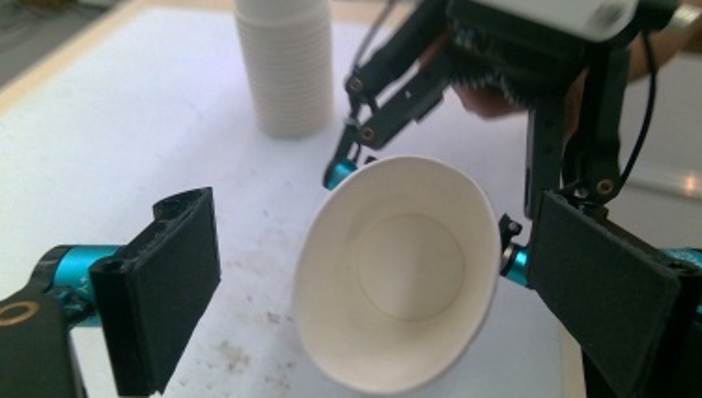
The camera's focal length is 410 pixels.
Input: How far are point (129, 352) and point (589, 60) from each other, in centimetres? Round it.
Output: Approx. 16 cm.
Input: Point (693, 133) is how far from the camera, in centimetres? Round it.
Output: Approx. 38 cm.
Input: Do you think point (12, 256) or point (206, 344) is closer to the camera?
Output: Point (206, 344).
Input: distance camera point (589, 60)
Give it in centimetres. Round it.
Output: Approx. 15 cm.
